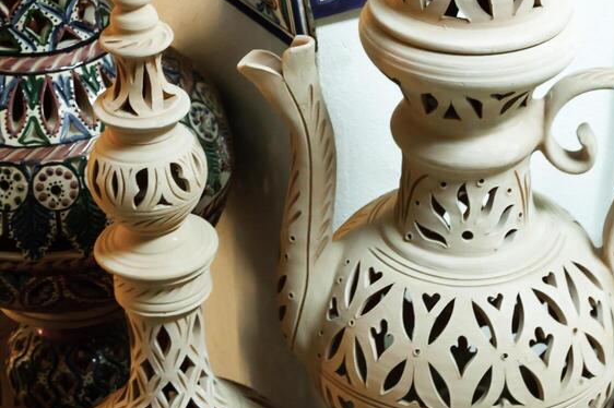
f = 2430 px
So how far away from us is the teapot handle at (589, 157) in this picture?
1.77 metres
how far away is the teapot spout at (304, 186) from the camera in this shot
1.79 metres
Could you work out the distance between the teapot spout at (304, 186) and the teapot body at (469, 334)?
0.17 metres
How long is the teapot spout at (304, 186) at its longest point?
0.23 metres
